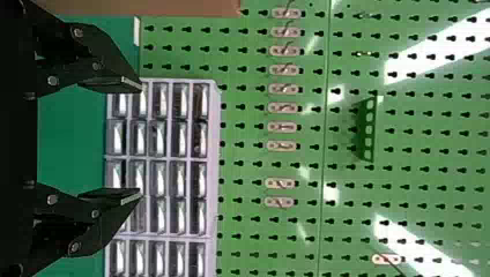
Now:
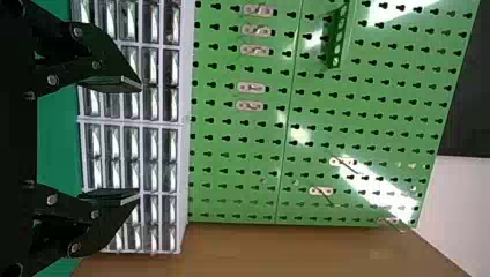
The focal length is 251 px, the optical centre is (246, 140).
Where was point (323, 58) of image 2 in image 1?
[353, 149]
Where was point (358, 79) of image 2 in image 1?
[394, 166]
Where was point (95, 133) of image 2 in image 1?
[120, 248]
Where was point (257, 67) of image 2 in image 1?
[284, 162]
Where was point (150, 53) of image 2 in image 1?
[178, 168]
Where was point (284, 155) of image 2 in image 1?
[320, 253]
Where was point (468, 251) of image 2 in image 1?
out of view
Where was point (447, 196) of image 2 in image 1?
out of view
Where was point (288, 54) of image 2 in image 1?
[316, 147]
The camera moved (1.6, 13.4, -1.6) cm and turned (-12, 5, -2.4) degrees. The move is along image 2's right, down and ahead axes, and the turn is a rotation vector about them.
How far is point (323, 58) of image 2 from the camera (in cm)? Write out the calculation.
Match in image 1: (353, 149)
Lens distortion: small
Without the rotation = (353, 149) rotated by (12, -5, 2.4) degrees = (330, 101)
Shift in y = 101 - 58 = 43 px
Pixels from centre = 101 - 140 = -39 px
Depth = (focal length × move down - pixels from centre × move ahead) / shift = (251 × 13.4 - (-39) × (-1.6)) / 43 = (3363.4 - 62.4) / 43 = 3301 / 43 = 76.8 cm
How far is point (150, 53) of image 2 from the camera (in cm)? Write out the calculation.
Match in image 1: (178, 168)
Lens distortion: small
Without the rotation = (178, 168) rotated by (12, -5, 2.4) degrees = (154, 112)
Shift in y = 112 - 53 = 59 px
Pixels from centre = 112 - 140 = -28 px
Depth = (focal length × move down - pixels from centre × move ahead) / shift = (251 × 13.4 - (-28) × (-1.6)) / 59 = (3363.4 - 44.8) / 59 = 3318.6 / 59 = 56.2 cm
